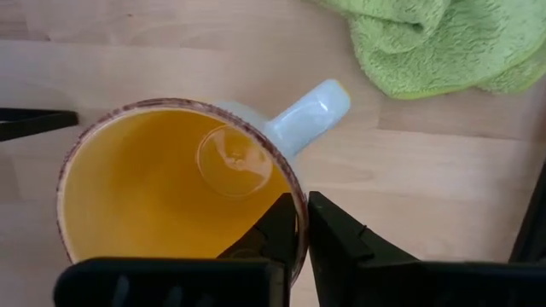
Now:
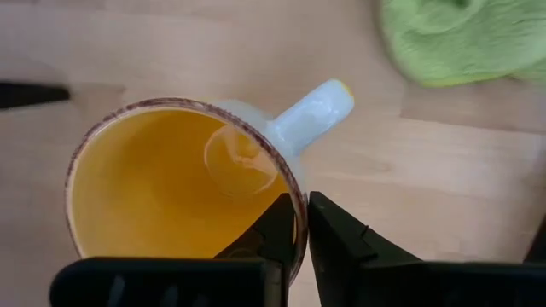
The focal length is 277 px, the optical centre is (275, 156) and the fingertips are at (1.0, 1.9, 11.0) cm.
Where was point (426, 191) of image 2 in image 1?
[409, 197]
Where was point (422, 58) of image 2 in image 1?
[391, 74]
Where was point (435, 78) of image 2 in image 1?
[406, 92]
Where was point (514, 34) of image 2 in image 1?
[470, 51]
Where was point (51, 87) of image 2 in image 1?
[59, 111]
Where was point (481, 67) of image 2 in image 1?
[447, 81]
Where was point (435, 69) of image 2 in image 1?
[404, 83]
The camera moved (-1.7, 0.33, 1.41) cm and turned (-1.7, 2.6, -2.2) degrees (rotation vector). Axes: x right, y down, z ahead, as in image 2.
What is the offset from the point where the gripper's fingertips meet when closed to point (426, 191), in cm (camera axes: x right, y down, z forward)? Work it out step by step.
Match in image 1: (409, 197)
Lens distortion: small
With the camera's turn undone = (409, 197) rotated by (1.7, -2.6, 2.2) degrees = (392, 193)
Disparity in x = 392 − 426 = -34 px
Pixels from centre = 392 − 275 = 117 px
Depth = (focal length × move right − pixels from centre × move ahead) / disparity = (277 × (-1.7) − 117 × 1.41) / (-34) = (-470.9 − 164.97) / (-34) = -635.87 / (-34) = 18.7 cm
Right of the camera = (x − centre x) × depth / focal length = (426 − 275) × 18.7 / 277 = 10.2 cm
Down from the camera = (y − centre y) × depth / focal length = (191 − 156) × 18.7 / 277 = 2.4 cm
Offset = (right, down, depth) − fingertips = (10.2, 2.4, 18.7) − (1.0, 1.9, 11.0) = (9.2, 0.5, 7.7) cm
Between the fingers? no
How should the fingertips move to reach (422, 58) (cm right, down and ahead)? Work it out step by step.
Match in image 1: (391, 74)
Lens distortion: small
With the camera's turn undone = (391, 74) rotated by (1.7, -2.6, 2.2) degrees = (381, 71)
Disparity in x = 381 − 422 = -41 px
Pixels from centre = 381 − 275 = 106 px
Depth = (focal length × move right − pixels from centre × move ahead) / disparity = (277 × (-1.7) − 106 × 1.41) / (-41) = (-470.9 − 149.46) / (-41) = -620.36 / (-41) = 15.1 cm
Right of the camera = (x − centre x) × depth / focal length = (422 − 275) × 15.1 / 277 = 8.0 cm
Down from the camera = (y − centre y) × depth / focal length = (58 − 156) × 15.1 / 277 = -5.3 cm
Offset = (right, down, depth) − fingertips = (8.0, -5.3, 15.1) − (1.0, 1.9, 11.0) = (7.0, -7.2, 4.1) cm
Between the fingers? no
